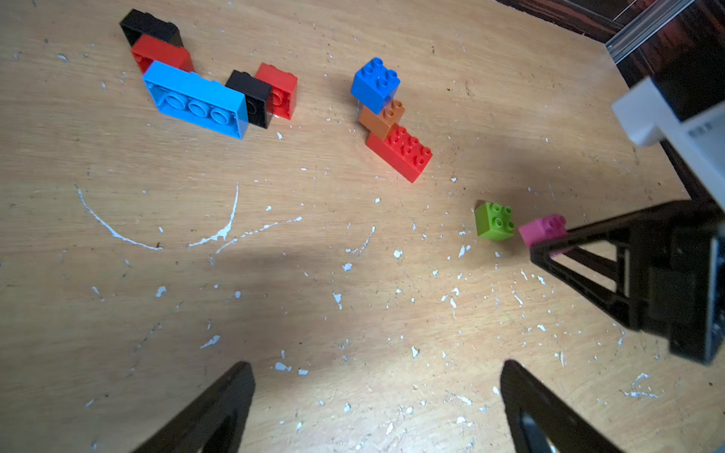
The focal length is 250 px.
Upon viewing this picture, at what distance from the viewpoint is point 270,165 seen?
0.22 meters

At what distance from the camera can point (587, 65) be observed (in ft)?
1.78

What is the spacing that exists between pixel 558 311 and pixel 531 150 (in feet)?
0.68

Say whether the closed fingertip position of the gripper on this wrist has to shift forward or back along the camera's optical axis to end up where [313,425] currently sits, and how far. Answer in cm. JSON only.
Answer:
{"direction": "forward", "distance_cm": 7.7}

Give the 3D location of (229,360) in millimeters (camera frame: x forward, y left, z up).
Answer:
(169, 94, -82)

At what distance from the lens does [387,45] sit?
13.22 inches

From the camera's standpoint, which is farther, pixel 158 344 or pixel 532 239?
pixel 532 239

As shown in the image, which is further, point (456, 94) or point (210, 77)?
point (456, 94)

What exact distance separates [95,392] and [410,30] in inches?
18.45

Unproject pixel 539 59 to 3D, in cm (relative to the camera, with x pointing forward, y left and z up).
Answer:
(47.4, -31.5, 29.7)

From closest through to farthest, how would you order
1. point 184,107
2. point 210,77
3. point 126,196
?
point 126,196
point 184,107
point 210,77

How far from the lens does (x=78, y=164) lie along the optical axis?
17.8 cm

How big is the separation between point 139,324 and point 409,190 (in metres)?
0.23

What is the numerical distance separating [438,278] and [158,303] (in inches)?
8.58

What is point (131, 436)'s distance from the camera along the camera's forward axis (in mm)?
143

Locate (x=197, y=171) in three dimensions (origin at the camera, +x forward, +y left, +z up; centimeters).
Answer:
(20.2, 13.8, 4.3)

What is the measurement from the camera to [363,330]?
204 millimetres

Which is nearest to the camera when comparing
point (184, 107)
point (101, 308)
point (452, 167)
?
point (101, 308)

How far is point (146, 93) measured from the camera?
210mm

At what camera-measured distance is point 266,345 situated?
0.18m

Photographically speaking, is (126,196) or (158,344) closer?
(158,344)

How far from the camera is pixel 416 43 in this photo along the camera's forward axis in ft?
1.17

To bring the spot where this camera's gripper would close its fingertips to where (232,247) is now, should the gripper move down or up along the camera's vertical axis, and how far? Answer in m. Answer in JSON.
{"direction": "up", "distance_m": 0.037}

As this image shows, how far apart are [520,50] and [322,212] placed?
48.7 cm

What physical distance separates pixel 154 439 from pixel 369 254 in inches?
6.96

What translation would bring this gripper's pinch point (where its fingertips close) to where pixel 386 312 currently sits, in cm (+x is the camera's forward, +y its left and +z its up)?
(12.0, -1.3, -1.5)

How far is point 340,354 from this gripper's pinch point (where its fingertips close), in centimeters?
10.7
